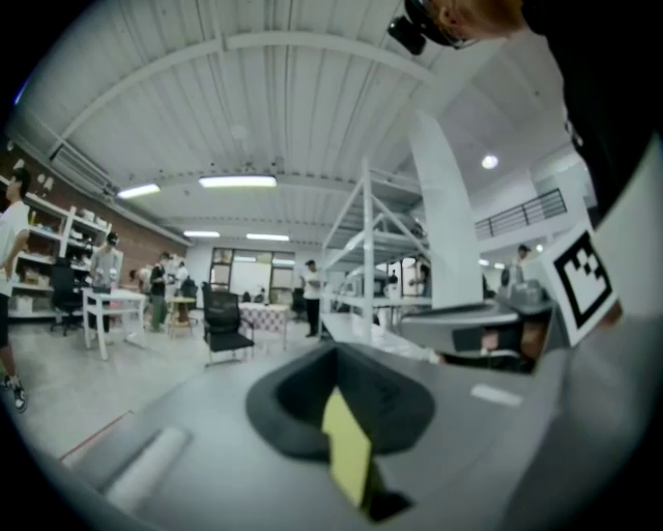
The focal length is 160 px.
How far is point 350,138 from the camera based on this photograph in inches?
62.46

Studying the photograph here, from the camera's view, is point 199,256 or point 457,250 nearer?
point 457,250

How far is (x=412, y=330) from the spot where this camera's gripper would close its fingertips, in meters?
0.07

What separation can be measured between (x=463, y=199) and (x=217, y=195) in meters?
3.87

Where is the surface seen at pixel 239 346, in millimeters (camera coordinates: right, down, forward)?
(-955, 826, 1364)

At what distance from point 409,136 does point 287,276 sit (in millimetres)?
4485

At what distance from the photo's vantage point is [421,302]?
2.977 ft

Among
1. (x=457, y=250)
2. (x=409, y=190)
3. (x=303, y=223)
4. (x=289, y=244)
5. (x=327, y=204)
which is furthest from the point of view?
(x=289, y=244)

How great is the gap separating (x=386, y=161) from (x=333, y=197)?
1.28 m

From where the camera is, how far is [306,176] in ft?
7.48

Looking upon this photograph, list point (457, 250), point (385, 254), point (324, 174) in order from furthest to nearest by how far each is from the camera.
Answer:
1. point (324, 174)
2. point (385, 254)
3. point (457, 250)

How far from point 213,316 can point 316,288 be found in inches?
79.75

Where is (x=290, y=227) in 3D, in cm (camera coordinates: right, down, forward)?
(-113.6, -105.6, 405.9)

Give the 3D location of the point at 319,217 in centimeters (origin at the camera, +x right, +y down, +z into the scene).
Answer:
(-32.8, -123.6, 378.0)

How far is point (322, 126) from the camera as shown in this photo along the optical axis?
1422 millimetres

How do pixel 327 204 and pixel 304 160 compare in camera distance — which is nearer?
pixel 304 160

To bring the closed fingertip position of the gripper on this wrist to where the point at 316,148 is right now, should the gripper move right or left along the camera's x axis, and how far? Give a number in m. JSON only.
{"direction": "left", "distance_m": 0.221}

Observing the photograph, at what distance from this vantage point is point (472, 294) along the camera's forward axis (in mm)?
635

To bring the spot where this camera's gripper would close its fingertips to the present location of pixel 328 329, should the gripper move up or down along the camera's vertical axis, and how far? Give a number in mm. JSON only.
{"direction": "down", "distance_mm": 672}

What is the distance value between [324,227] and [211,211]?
299.3 centimetres

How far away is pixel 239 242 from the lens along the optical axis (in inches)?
175.51

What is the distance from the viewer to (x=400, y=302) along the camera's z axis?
872mm

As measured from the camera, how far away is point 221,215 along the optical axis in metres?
3.48

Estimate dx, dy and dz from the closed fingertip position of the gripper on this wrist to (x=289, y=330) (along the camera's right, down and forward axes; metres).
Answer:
(-1.080, 1.529, 3.535)

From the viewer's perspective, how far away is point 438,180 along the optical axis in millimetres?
840

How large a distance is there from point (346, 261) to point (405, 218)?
34.45 inches
